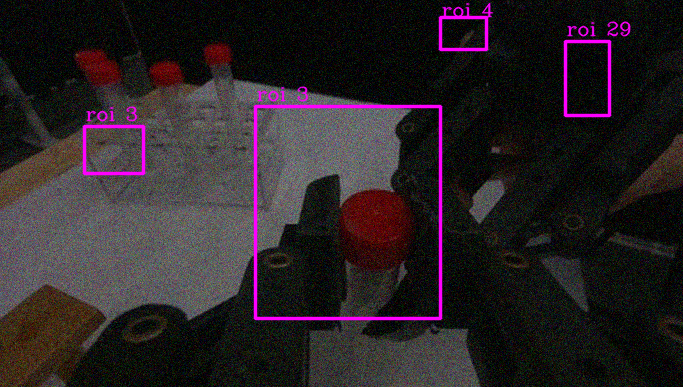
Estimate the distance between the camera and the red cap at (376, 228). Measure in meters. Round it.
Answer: 0.08
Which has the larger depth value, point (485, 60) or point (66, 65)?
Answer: point (66, 65)
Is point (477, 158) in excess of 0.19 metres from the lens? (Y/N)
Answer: N
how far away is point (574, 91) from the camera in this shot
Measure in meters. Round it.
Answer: 0.11
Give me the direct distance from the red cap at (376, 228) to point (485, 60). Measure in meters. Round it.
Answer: 0.08
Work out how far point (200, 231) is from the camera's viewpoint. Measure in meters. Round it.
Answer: 0.31
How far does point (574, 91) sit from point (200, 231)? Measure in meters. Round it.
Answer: 0.29
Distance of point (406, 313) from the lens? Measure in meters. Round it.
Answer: 0.11
